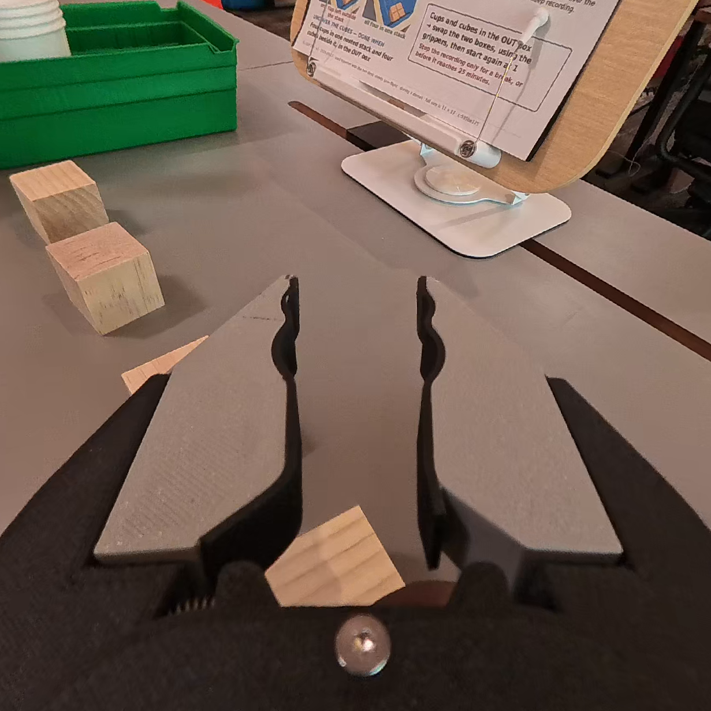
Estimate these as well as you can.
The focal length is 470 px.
Which of point x=622, y=349 or point x=698, y=140 is the shorter distance from the camera?
(a) point x=622, y=349
(b) point x=698, y=140
Answer: a
How far away from the viewer does point x=507, y=186 sit?
(a) 0.33 m
(b) 0.17 m
Answer: a
Tell me the depth offset from point x=527, y=695 to point x=373, y=523.
(a) 0.07 m
(b) 0.21 m
(c) 0.12 m
Answer: b
Which sits further from the lens, point x=684, y=360 or point x=687, y=162?
(a) point x=687, y=162
(b) point x=684, y=360
Answer: a
